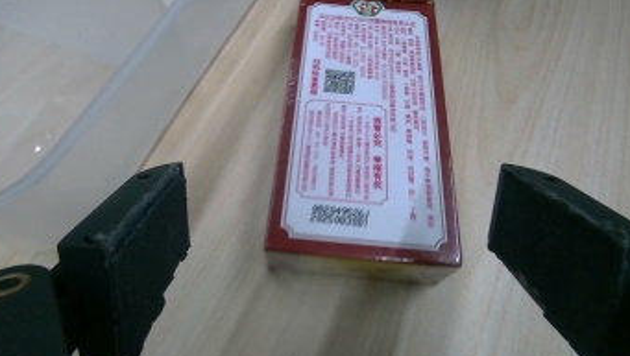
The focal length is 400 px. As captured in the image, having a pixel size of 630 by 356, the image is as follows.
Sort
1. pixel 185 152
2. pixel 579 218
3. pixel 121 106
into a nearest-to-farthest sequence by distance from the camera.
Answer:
1. pixel 579 218
2. pixel 121 106
3. pixel 185 152

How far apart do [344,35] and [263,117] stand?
0.153 feet

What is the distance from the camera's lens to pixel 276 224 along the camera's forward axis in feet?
0.39

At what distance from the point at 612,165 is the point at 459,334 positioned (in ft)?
0.33

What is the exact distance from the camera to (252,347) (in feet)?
0.42

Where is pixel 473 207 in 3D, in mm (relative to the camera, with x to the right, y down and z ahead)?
(60, 11, 154)

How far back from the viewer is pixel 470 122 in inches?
6.80

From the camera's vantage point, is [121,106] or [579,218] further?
[121,106]

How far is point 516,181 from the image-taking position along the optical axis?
0.280ft

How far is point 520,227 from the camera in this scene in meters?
0.09

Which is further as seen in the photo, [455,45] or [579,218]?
[455,45]

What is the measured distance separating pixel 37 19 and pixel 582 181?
0.24m

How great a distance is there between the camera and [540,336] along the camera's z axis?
135mm

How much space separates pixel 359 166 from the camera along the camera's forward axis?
0.13 meters

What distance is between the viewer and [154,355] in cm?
12.4

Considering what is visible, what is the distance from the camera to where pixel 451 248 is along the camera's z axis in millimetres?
120

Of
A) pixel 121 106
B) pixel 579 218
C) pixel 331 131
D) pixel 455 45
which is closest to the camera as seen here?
pixel 579 218

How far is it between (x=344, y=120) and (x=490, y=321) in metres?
0.08

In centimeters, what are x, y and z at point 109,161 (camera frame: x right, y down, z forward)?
(-6.4, -0.5, 12.2)

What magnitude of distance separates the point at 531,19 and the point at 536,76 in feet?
0.13

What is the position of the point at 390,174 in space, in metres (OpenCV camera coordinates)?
(0.024, -0.001, 0.130)

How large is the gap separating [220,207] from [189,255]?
0.02 metres

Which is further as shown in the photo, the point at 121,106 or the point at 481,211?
the point at 481,211
